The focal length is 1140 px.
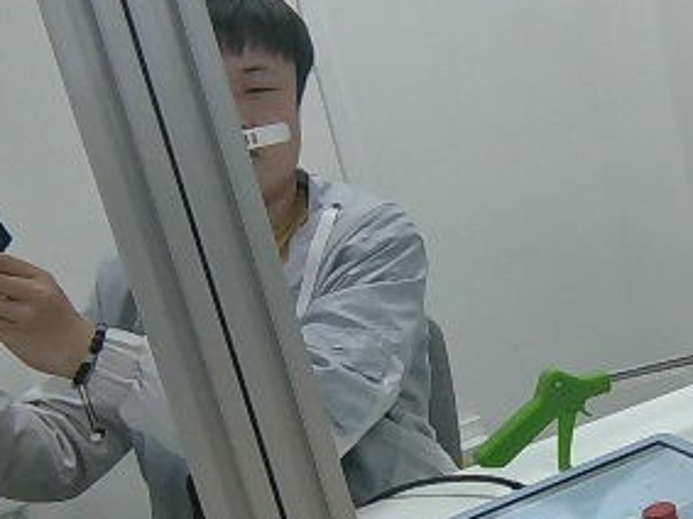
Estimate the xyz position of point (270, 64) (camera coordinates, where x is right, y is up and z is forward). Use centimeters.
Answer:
(-8.0, 21.3, 131.7)

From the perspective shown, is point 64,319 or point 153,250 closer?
point 153,250

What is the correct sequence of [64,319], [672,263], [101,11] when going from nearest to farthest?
[101,11]
[64,319]
[672,263]

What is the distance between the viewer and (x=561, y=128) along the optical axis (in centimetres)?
266.1

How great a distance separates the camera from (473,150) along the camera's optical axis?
102.77 inches

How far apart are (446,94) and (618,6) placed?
1.567 ft

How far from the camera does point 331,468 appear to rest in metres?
0.51

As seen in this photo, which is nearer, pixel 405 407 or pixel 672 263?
pixel 405 407

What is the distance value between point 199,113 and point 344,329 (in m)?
0.80

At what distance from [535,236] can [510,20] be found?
0.49 meters

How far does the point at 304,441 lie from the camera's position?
508mm

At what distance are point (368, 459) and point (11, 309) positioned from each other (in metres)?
0.43

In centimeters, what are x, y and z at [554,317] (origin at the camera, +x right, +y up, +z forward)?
(49.2, -13.3, 267.9)

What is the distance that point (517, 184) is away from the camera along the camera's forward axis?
2.64 meters

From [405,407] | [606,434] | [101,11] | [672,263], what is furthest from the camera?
[672,263]

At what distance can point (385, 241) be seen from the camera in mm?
1359

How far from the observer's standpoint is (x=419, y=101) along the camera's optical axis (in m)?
2.57

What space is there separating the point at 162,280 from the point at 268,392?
65 mm

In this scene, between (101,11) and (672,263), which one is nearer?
(101,11)

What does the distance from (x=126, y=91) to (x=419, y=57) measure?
2.14m

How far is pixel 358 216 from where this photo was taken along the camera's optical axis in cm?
138.3

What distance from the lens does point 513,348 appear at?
2.65 metres

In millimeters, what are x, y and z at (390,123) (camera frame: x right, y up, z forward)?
(100, 296, 2557)
